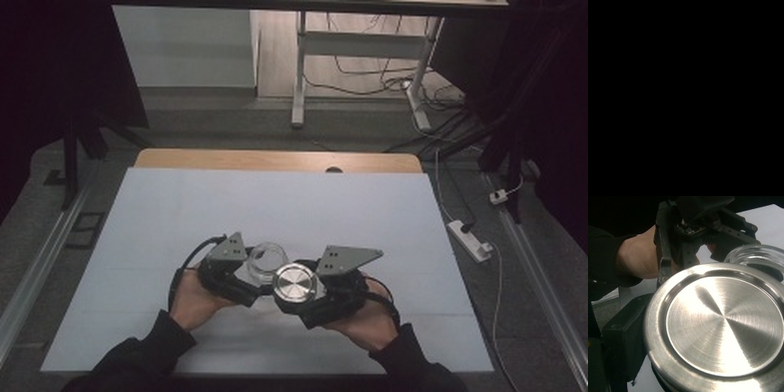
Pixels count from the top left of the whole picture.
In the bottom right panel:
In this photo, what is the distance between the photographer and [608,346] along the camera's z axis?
6.6cm

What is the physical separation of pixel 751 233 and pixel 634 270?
0.148 m

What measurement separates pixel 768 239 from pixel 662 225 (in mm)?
333

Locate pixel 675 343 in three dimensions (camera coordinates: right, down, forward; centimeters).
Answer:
(-0.4, 1.9, 6.9)

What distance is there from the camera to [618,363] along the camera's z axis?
68 millimetres

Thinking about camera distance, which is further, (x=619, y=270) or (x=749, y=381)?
(x=619, y=270)

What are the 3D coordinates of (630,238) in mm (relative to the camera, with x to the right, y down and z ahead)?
(-70, -70, 234)

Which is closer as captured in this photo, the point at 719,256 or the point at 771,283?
the point at 771,283

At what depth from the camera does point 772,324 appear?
0.069 metres

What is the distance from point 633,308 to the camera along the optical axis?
0.081 metres

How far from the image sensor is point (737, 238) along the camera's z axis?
0.584 feet

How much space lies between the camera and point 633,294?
333 millimetres

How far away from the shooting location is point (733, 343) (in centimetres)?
6.7

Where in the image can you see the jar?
[770,262]

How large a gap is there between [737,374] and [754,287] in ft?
0.125

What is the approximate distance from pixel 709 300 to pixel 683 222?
10.6cm

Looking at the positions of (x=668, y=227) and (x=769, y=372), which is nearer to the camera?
(x=769, y=372)

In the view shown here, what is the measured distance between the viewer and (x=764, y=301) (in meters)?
0.074
